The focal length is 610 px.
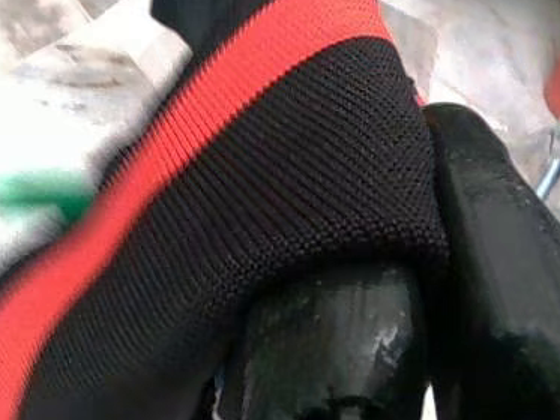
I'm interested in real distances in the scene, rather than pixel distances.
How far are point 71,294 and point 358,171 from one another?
0.050 meters

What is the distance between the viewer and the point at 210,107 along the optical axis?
0.226 feet

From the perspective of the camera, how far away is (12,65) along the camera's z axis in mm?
1049

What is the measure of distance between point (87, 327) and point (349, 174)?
0.047 meters

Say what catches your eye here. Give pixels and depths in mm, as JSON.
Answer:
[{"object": "knit fabric", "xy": [252, 161], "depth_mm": 66}]

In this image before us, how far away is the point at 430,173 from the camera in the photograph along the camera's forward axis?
0.067m

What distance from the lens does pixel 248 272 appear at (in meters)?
0.063

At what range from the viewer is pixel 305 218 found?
0.201ft

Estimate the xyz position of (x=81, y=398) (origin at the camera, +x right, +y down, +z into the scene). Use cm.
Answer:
(-2.9, 2.8, 9.4)

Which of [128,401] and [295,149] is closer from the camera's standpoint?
[295,149]

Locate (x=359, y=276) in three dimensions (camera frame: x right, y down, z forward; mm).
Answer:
(8, 6, 60)

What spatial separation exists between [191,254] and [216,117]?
15 mm

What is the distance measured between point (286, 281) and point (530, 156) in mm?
1167

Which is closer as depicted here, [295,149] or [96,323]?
[295,149]

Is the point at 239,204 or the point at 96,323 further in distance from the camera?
the point at 96,323

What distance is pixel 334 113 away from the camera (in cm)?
6.5

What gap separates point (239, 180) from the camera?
0.066 meters

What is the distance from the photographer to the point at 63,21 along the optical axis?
1115 mm
